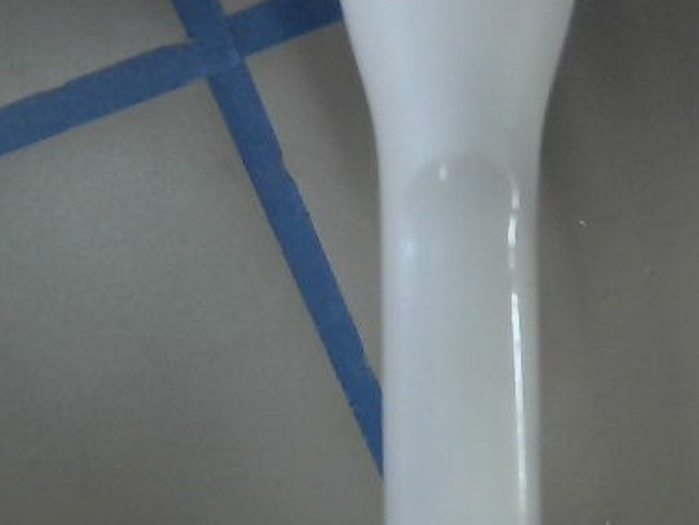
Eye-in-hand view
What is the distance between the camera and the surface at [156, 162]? 0.206 metres from the camera.
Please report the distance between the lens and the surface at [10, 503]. The depth is 0.239 metres.
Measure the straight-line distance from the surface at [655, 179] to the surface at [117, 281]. It comes to 0.138 metres.
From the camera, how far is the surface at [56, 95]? The surface at [56, 95] sits about 0.198 metres away.
